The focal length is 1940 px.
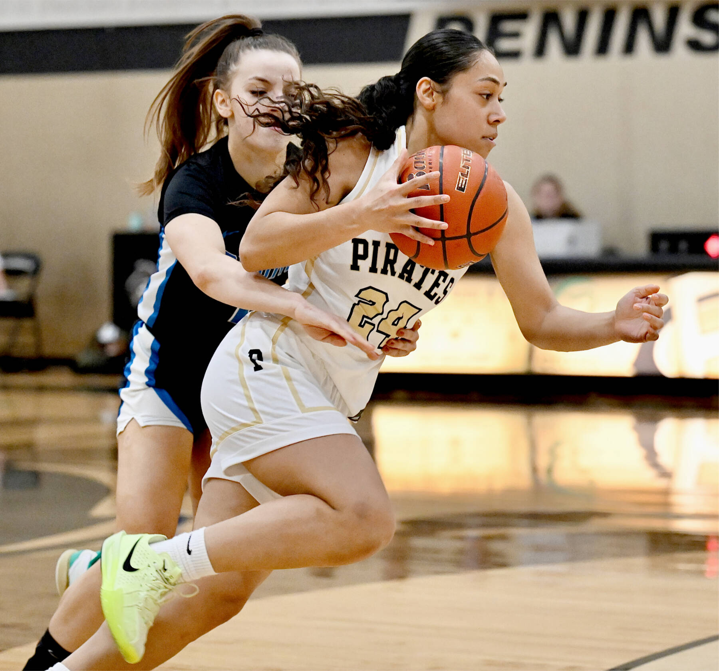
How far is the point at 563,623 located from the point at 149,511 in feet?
6.76

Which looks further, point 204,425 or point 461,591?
point 461,591

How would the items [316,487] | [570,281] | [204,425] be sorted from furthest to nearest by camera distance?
[570,281] → [204,425] → [316,487]

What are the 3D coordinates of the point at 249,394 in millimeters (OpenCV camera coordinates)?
(-235, 125, 4141)

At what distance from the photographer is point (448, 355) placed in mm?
17875

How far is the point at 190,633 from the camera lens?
13.6 ft

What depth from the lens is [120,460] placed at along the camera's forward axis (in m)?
4.91

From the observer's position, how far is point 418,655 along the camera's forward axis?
580 centimetres

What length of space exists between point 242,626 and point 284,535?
8.26 feet

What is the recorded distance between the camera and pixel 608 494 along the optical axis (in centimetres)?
1038

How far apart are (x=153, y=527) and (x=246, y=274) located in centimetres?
82

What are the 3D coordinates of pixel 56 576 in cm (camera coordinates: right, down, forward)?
(-86, 69, 555)

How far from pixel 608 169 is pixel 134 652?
19.6m

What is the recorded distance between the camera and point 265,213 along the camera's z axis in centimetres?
400

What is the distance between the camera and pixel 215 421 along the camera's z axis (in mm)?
4234

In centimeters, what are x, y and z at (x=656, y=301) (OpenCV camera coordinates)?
(66, -7, 431)

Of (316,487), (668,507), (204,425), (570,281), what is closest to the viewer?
(316,487)

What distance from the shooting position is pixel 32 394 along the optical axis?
19.4 meters

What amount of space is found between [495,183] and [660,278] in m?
13.3

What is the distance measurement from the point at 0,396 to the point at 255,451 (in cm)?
1555

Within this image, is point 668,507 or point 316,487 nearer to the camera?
point 316,487

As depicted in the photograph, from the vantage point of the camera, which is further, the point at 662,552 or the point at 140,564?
the point at 662,552

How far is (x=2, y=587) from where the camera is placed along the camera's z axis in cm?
721
